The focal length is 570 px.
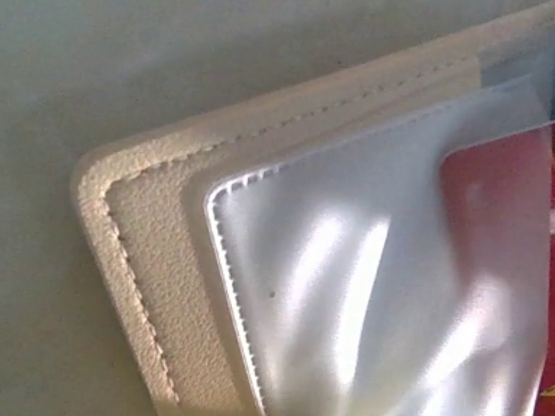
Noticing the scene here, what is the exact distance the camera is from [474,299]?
9.4 cm

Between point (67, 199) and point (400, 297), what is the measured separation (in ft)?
0.168

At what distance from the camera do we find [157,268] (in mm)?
72

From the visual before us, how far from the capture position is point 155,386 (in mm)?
76

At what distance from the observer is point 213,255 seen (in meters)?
0.073

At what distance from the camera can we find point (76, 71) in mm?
65

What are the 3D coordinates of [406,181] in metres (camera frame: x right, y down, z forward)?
(0.019, -0.004, 0.084)

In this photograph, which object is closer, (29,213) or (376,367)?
(29,213)

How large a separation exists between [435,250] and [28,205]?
0.193ft

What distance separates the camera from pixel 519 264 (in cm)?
9.2

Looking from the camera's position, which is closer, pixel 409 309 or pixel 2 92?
pixel 2 92

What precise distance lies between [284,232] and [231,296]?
1.1 centimetres

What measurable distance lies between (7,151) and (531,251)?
0.254 feet

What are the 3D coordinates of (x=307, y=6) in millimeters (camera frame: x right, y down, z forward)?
(4, -26, 77)

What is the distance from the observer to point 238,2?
0.072m

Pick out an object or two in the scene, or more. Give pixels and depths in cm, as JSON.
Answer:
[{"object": "tan card holder", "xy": [149, 284], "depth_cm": 7.2}]

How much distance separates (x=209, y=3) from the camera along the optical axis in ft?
0.232
